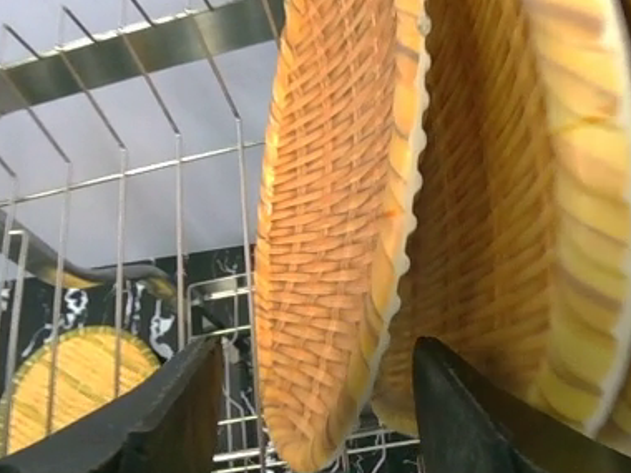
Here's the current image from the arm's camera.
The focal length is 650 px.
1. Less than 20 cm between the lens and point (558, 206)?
yes
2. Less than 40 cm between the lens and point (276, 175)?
yes
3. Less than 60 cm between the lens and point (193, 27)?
yes
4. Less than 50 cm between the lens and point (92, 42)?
yes
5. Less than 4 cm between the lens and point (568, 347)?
no
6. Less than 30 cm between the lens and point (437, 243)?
yes
